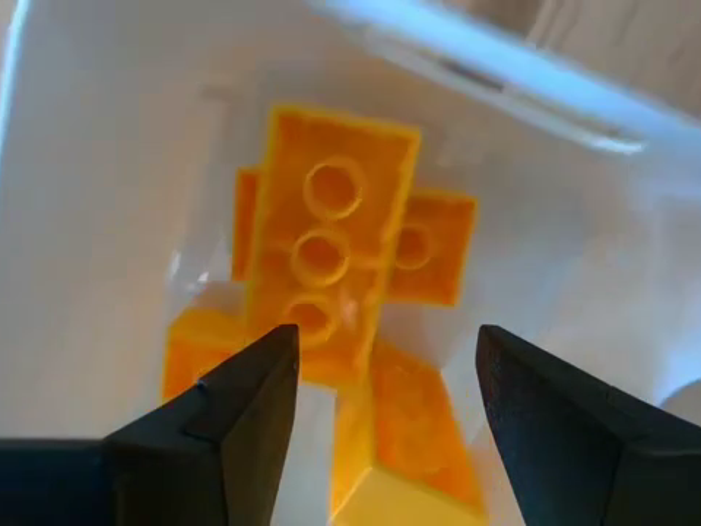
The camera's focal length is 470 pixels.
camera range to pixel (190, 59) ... 14.4 centimetres
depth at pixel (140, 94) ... 14.7 centimetres
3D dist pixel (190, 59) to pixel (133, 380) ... 11.7 centimetres
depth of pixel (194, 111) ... 14.9 centimetres
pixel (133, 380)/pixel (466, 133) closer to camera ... pixel (466, 133)
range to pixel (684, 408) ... 17.9 centimetres
